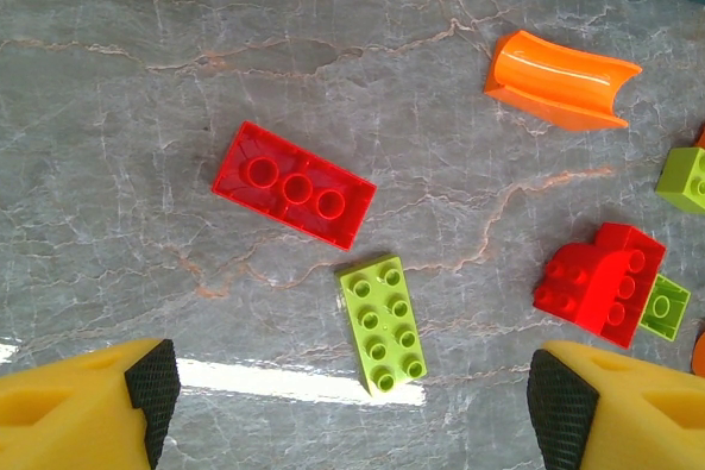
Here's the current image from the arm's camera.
[request] If a rail moved the gripper sideways until it reached the lime brick at x=694, y=179, would it carry the gripper right or left in the camera image? Return JSON.
[reply] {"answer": "right"}
[request] Starting from the centre of the picture, which direction leads away from the lime brick at x=694, y=179, right or left? Return JSON.
[reply] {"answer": "left"}
[request] Using screen coordinates where y increases downward, is the dy needed to move a cursor from the lime brick at x=694, y=179 to the green brick at x=375, y=292 negative or positive? Return JSON.
[reply] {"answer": "positive"}
